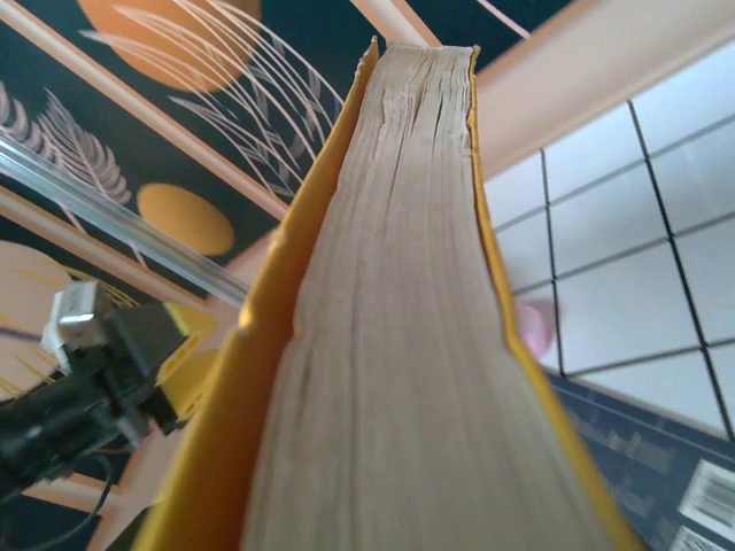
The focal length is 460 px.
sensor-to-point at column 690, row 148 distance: 15.3 in
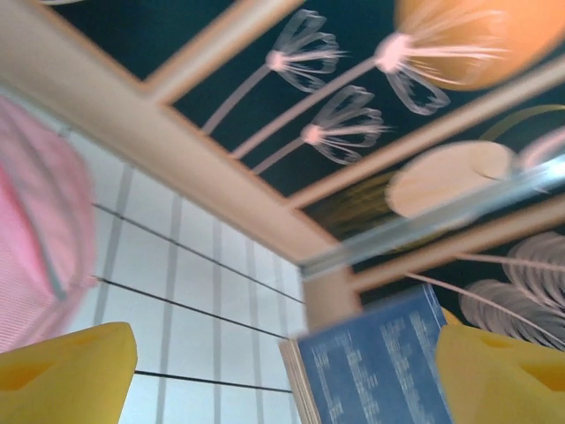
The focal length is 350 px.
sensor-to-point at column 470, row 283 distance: 28.8 in
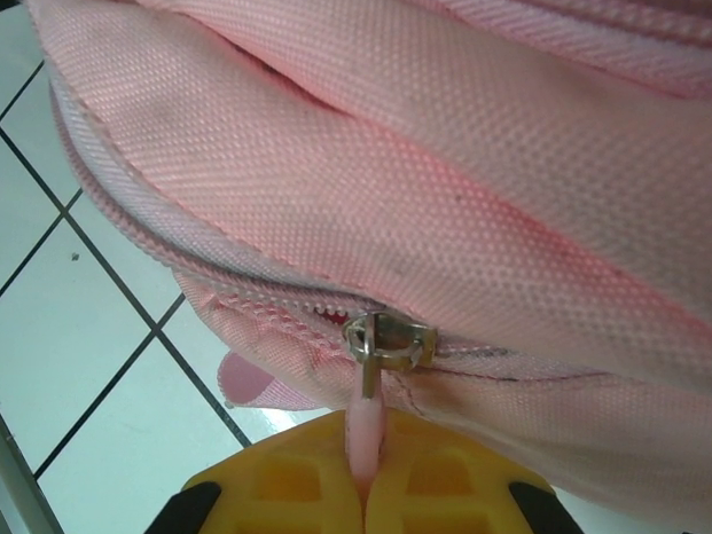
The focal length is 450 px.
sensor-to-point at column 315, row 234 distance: 2.7 in
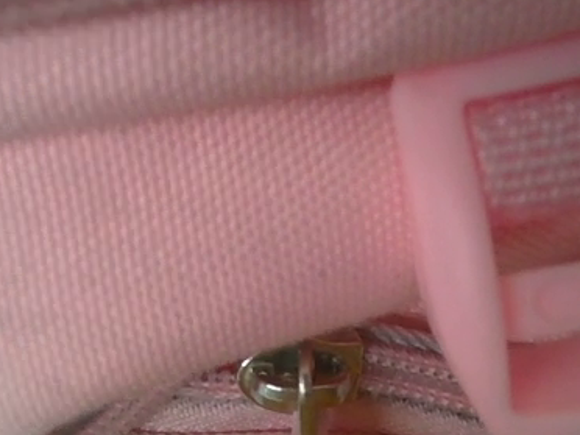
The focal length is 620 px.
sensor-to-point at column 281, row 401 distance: 3.0 in
